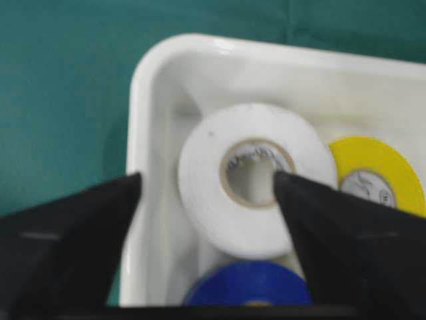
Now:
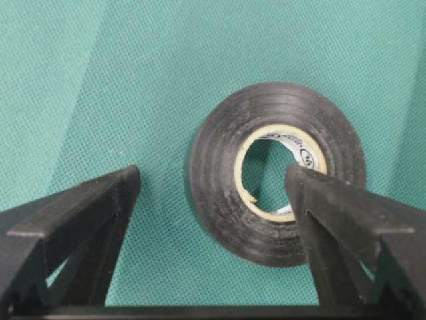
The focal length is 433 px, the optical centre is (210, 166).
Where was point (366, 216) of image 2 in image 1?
on the gripper
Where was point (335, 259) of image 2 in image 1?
on the gripper
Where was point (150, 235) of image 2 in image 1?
out of view
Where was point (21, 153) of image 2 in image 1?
out of view
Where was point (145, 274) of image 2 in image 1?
out of view
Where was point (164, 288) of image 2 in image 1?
out of view
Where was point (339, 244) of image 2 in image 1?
on the gripper
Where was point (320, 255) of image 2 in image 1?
on the gripper
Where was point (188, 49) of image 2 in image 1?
out of view
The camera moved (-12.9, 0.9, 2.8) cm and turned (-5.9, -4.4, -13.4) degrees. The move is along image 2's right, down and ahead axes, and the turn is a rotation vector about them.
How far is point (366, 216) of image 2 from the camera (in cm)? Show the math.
Same point in image 1: it moves with the camera, so can't triangulate
Depth by eye ≈ 9.8 cm
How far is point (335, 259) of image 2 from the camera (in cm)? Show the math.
Same point in image 1: it moves with the camera, so can't triangulate
Depth by eye ≈ 12.4 cm
